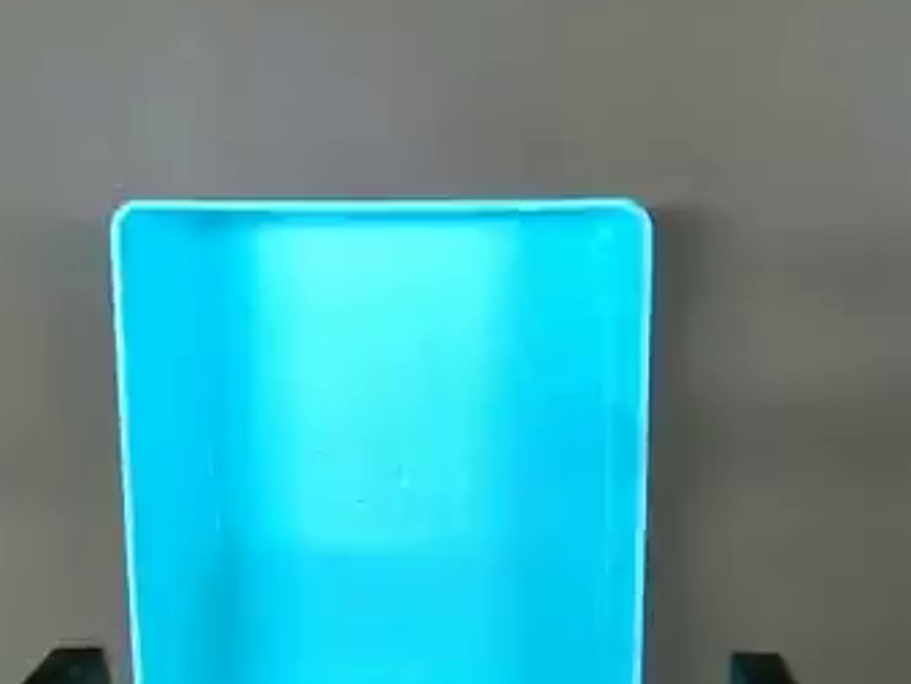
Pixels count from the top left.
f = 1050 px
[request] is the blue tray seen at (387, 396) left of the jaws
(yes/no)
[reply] Yes
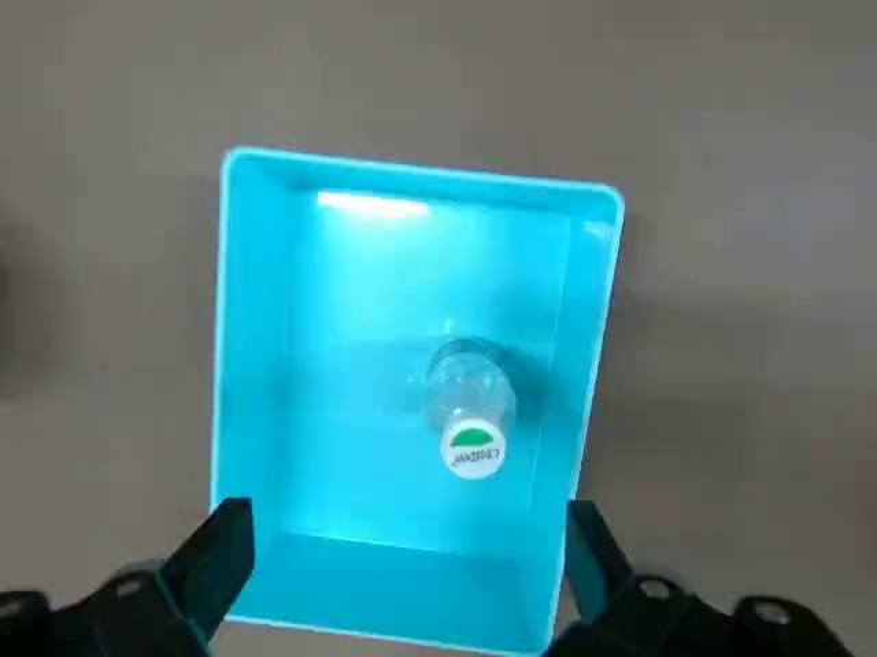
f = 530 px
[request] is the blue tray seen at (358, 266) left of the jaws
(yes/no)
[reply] Yes
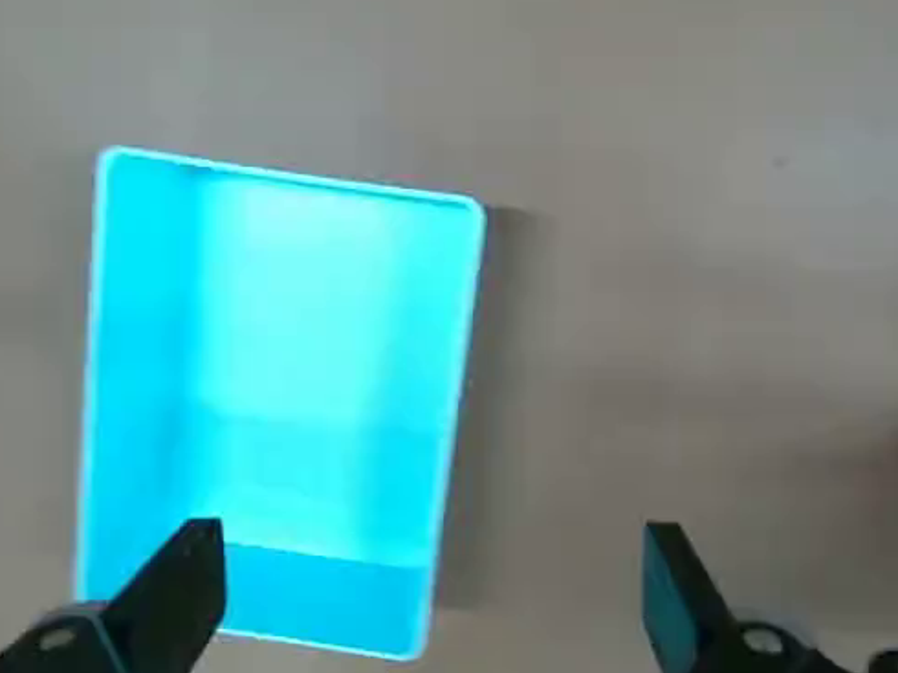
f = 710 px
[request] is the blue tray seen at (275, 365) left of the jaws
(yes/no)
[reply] Yes
